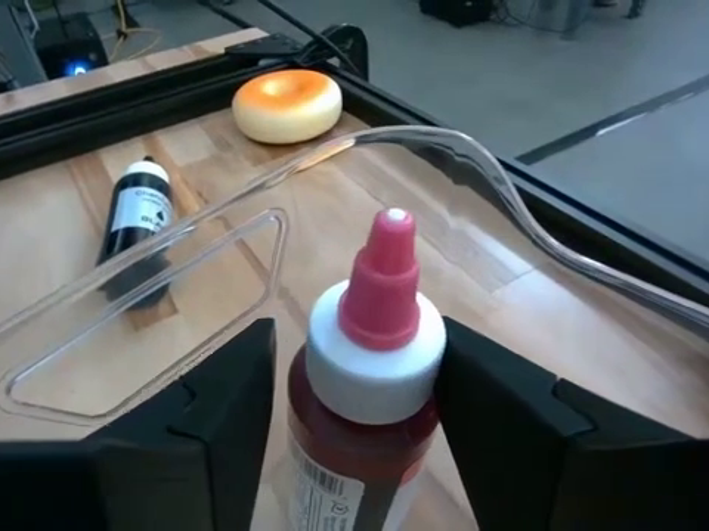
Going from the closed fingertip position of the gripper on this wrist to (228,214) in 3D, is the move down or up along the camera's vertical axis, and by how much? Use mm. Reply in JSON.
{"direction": "up", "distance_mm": 50}

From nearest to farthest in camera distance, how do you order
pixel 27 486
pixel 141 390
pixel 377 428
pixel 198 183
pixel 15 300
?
pixel 27 486
pixel 377 428
pixel 141 390
pixel 15 300
pixel 198 183

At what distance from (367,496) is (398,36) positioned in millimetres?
3364

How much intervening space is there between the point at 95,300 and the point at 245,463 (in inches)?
7.95

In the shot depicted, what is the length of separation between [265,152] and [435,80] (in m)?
2.44

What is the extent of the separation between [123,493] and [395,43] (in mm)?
3292

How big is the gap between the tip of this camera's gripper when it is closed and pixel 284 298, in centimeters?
13.4

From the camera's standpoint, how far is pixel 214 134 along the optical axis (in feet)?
1.21

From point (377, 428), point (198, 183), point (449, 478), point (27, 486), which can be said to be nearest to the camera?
point (27, 486)

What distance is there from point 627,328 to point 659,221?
5.563ft

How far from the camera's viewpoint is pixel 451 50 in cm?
284.7

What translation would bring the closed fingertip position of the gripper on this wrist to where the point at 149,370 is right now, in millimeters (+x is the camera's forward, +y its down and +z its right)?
(98, 29, -93)

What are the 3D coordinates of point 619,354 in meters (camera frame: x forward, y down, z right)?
(0.209, 0.037, 0.110)

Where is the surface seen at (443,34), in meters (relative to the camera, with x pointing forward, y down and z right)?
(3.061, -1.450, 0.554)

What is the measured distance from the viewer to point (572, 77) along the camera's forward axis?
251.8cm

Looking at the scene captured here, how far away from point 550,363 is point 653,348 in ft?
0.15

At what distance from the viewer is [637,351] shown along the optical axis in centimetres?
21.1

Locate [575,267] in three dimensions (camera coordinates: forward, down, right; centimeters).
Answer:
(24.7, 0.1, 10.9)

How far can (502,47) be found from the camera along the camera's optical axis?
9.315ft

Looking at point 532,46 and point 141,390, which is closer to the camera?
point 141,390

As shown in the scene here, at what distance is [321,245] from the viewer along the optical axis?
26.7 cm

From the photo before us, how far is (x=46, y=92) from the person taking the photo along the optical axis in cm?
44.0

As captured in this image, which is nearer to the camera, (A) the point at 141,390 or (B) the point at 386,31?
(A) the point at 141,390

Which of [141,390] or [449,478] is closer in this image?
[449,478]

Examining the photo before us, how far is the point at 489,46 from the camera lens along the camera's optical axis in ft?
9.41

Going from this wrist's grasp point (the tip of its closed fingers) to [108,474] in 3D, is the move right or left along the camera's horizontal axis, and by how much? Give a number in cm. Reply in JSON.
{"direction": "left", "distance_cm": 2.0}

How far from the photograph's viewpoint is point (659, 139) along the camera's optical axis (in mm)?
2048
